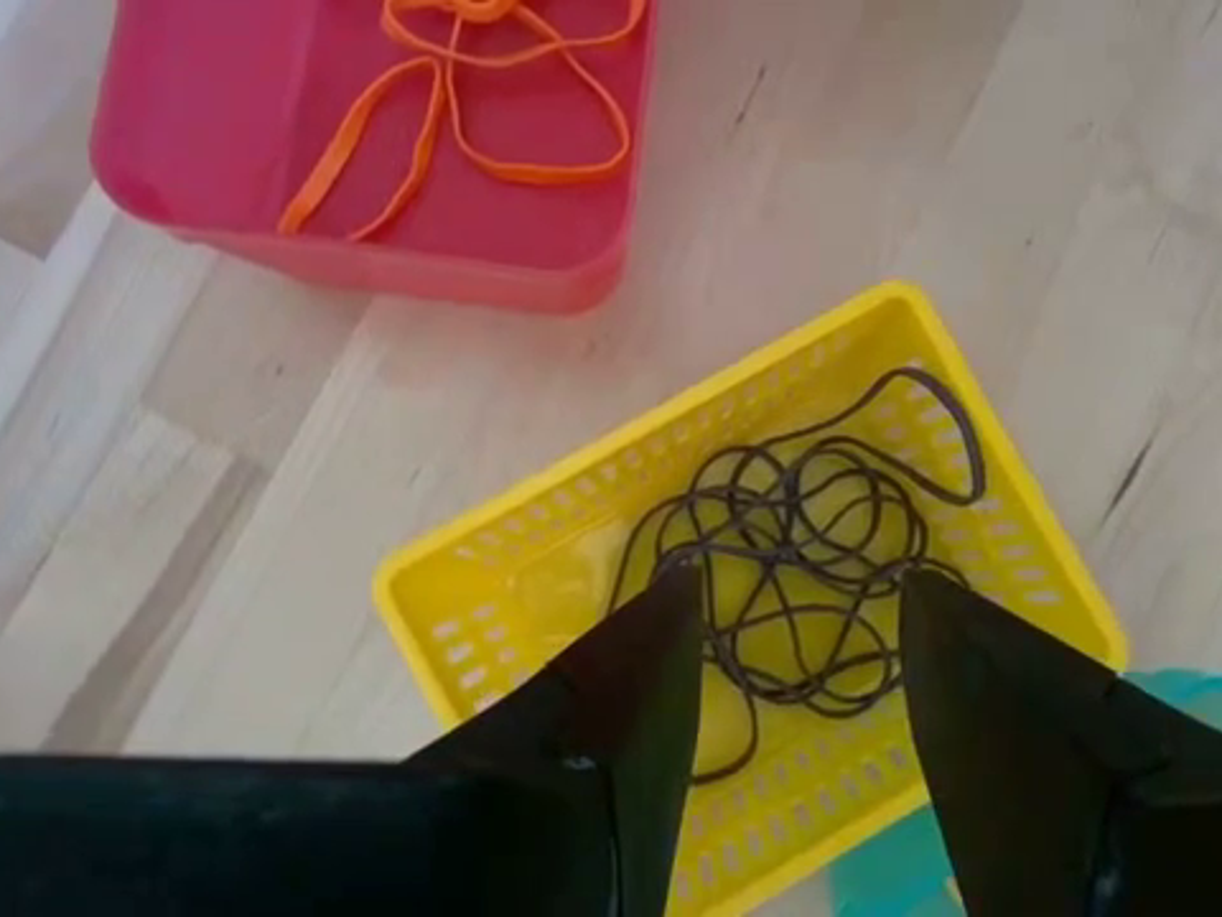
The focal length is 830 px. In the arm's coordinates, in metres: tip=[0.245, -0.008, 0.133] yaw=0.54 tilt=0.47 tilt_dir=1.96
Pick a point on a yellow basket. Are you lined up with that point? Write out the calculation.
Yellow basket: pixel (490, 589)
Where the gripper would land: (706, 583)
Error right in the image ~ -0.063 m
Error up in the image ~ -0.001 m
Image right, in the arm's axes = (cos(yaw), sin(yaw)) = (cos(0.54), sin(0.54)) = (0.858, 0.514)
Image up, in the arm's axes = (-sin(yaw), cos(yaw)) = (-0.514, 0.858)
Move = error right * image right + error up * image up = -0.063 * (0.858, 0.514) + (-0.001) * (-0.514, 0.858) = (-0.054, -0.033) m
Target = tip + move = (0.245, -0.008) + (-0.054, -0.033) = (0.191, -0.041) m
Distance to move = sqrt((-0.054)**2 + (-0.033)**2) = 0.063 m
Lined up (within 0.02 m)? 0.063 >= 0.02, so no
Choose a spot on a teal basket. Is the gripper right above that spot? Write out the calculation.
Teal basket: pixel (892, 874)
Where the gripper would land: (706, 583)
Error right in the image ~ 0.057 m
Error up in the image ~ -0.088 m
Image right, in the arm's axes = (cos(yaw), sin(yaw)) = (cos(0.54), sin(0.54)) = (0.858, 0.514)
Image up, in the arm's axes = (-sin(yaw), cos(yaw)) = (-0.514, 0.858)
Move = error right * image right + error up * image up = 0.057 * (0.858, 0.514) + (-0.088) * (-0.514, 0.858) = (0.094, -0.046) m
Target = tip + move = (0.245, -0.008) + (0.094, -0.046) = (0.339, -0.054) m
Distance to move = sqrt(0.094**2 + (-0.046)**2) = 0.105 m
Lined up (within 0.02 m)? 0.105 >= 0.02, so no
